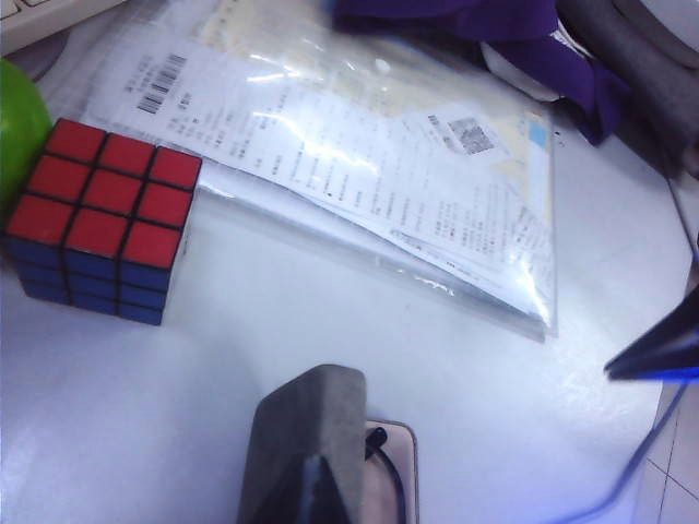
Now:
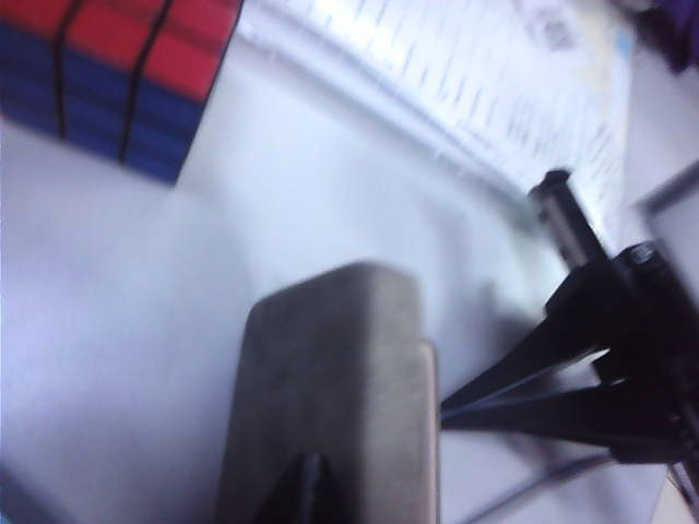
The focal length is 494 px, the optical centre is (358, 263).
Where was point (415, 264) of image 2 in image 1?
[369, 353]
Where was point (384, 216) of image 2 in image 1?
[338, 317]
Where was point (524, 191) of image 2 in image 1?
[459, 276]
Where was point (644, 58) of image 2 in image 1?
[566, 137]
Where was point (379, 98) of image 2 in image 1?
[323, 222]
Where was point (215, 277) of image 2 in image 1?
[198, 392]
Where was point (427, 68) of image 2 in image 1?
[361, 190]
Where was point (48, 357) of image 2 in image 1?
[70, 476]
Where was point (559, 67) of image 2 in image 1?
[478, 166]
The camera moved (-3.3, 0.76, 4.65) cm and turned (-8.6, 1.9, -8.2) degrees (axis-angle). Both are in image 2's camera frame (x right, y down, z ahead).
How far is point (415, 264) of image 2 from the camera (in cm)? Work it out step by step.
Match in image 1: (369, 353)
Lens distortion: small
With the camera's turn undone = (369, 353) rotated by (8.6, -1.9, 8.2) degrees = (345, 278)
Parallax in x = 345 − 415 = -70 px
Pixels from centre = 345 − 358 = -13 px
Depth = (focal length × move right − pixels from centre × move ahead) ÷ parallax = (494 × (-3.3) − (-13) × 4.65) ÷ (-70) = (-1630.2 − (-60.45)) ÷ (-70) = -1569.75 ÷ (-70) = 22.4 cm
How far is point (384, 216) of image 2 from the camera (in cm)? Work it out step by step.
Match in image 1: (338, 317)
Lens distortion: small
With the camera's turn undone = (338, 317) rotated by (8.6, -1.9, 8.2) degrees = (320, 238)
Parallax in x = 320 − 384 = -64 px
Pixels from centre = 320 − 358 = -38 px
Depth = (focal length × move right − pixels from centre × move ahead) ÷ parallax = (494 × (-3.3) − (-38) × 4.65) ÷ (-64) = (-1630.2 − (-176.7)) ÷ (-64) = -1453.5 ÷ (-64) = 22.7 cm
